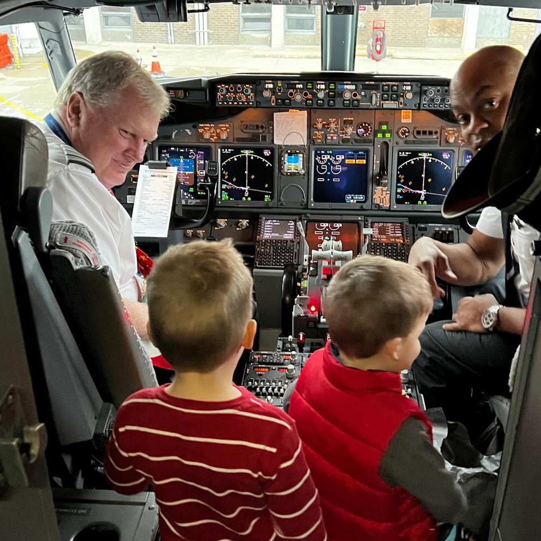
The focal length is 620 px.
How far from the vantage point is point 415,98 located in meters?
3.43

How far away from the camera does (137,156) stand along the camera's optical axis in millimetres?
2035

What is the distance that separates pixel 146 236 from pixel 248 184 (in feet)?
2.80

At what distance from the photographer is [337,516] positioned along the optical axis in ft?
4.01

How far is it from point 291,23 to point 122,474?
11.1 feet

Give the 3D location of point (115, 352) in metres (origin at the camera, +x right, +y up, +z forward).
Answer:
(-0.37, -0.19, 1.46)

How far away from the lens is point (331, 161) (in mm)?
3638

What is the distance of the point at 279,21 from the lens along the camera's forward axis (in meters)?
4.09

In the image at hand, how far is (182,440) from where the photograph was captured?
3.34ft

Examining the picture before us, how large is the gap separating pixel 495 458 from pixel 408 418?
66cm

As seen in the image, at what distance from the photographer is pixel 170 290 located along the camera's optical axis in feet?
3.32

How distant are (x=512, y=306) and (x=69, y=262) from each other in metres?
1.50

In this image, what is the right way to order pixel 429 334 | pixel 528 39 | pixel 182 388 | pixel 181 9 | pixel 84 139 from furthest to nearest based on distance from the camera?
pixel 528 39
pixel 181 9
pixel 429 334
pixel 84 139
pixel 182 388

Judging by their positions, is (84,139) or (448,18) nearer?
(84,139)

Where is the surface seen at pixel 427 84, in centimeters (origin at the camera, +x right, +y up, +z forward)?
(86, 102, 340)

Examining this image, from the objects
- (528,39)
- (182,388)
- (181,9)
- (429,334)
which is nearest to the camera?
(182,388)

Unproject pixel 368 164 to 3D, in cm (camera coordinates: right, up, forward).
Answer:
(57, 62, 362)

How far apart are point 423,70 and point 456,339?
2.01m

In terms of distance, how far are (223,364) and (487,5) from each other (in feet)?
8.33

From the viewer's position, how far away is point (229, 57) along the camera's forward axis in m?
4.31

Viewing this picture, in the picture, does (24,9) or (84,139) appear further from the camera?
(24,9)

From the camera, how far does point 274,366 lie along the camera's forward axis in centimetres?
256

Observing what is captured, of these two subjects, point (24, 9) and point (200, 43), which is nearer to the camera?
point (24, 9)
